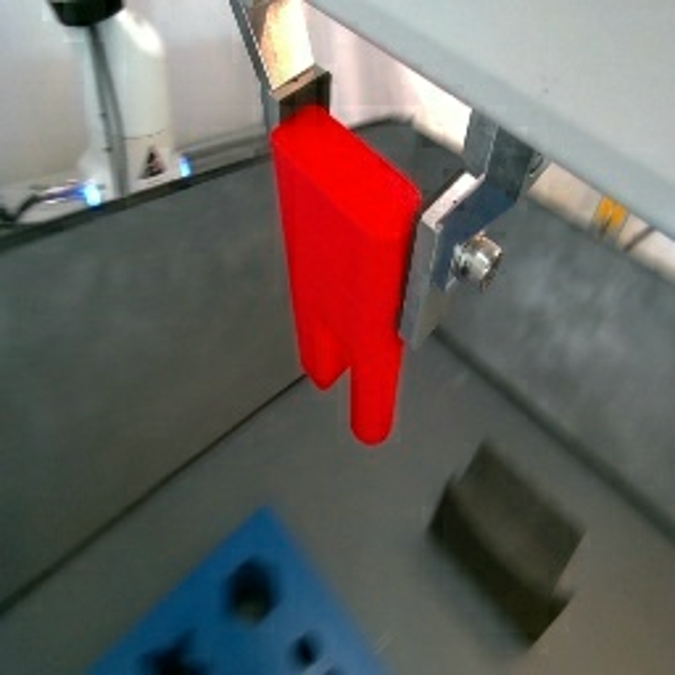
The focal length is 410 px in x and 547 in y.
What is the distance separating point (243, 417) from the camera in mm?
484

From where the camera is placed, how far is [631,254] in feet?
1.797

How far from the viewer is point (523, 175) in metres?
0.094

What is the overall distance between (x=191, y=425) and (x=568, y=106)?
435mm

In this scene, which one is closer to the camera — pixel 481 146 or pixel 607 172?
pixel 607 172

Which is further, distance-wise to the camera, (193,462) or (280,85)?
(193,462)

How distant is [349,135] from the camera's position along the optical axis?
128 millimetres

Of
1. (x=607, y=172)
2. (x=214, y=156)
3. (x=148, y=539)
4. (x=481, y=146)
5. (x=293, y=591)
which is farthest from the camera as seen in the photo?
(x=214, y=156)

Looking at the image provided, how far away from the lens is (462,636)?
0.380 m

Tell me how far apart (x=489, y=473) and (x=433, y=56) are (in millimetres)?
448

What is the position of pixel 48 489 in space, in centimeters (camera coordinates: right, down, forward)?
(-24.9, 9.9, 36.3)

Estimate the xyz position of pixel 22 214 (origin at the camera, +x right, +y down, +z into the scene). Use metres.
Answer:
(-0.450, -0.138, 0.598)

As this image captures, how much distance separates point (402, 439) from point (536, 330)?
0.761ft

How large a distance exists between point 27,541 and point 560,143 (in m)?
0.439

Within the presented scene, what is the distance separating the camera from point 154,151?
0.575 meters

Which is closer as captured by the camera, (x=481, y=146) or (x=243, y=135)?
(x=481, y=146)

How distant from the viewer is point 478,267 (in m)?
0.106

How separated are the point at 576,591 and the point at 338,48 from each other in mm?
845

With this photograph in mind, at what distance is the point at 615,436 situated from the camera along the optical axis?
512 mm

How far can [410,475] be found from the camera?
47.6 centimetres

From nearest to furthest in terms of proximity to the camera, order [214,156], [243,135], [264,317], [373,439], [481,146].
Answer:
[481,146] → [373,439] → [264,317] → [214,156] → [243,135]

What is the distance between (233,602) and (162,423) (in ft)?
0.520

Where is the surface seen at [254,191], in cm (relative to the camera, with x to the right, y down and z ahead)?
(-9.3, -13.8, 51.0)
